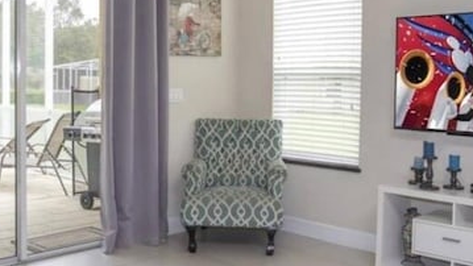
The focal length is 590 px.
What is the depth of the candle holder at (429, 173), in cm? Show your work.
Endpoints: (426, 157), (429, 190)
Actual span: about 21.4 cm
Span in pixels = sqrt((429 - 426)^2 + (190 - 157)^2) = 33 px
Depth = focal length * actual span / span in pixels = 590 * 21.4 / 33 = 382.6 cm
